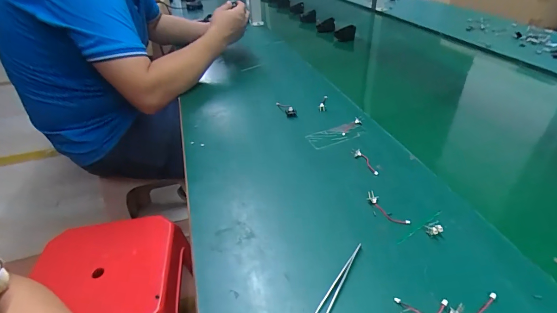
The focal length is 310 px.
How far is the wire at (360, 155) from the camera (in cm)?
46.8
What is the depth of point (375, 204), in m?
0.381
